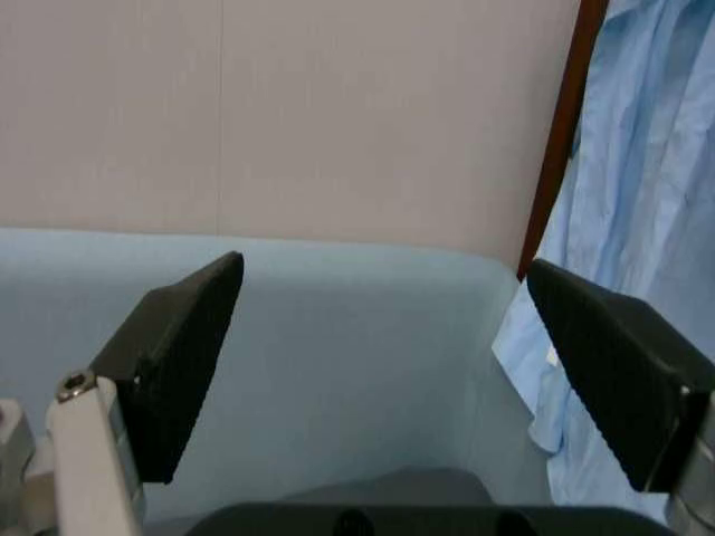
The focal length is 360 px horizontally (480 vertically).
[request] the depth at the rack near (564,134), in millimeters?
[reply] Approx. 779 millimeters.
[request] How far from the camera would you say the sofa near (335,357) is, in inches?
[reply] Approx. 29.0 inches.
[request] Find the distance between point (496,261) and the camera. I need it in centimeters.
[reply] Approx. 86.9 centimeters.
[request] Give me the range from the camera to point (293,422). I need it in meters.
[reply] Approx. 0.743 meters.
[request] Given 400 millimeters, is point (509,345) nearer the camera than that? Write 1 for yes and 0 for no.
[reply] 0
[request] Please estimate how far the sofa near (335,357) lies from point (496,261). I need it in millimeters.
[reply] Approx. 429 millimeters.
